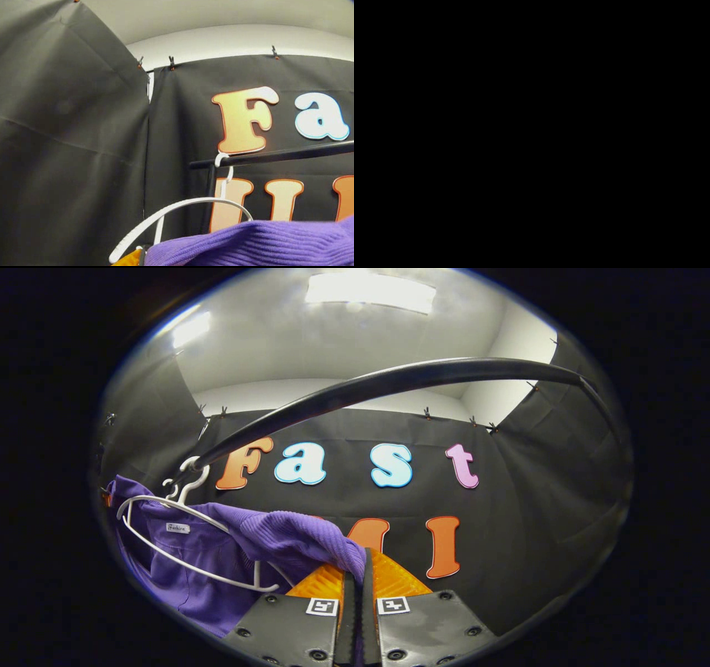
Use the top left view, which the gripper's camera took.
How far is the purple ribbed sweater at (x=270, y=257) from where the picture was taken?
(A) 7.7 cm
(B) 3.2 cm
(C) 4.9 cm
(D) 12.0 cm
A
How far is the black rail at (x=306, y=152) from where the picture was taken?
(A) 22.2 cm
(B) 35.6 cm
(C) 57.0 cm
A
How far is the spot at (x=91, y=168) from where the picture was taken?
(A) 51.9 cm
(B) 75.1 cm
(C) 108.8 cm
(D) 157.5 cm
A
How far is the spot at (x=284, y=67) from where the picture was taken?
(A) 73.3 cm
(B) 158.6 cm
A
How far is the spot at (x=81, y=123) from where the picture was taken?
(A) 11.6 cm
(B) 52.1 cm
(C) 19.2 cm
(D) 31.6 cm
B
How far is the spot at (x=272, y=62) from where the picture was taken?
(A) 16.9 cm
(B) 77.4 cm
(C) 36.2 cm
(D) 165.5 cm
B
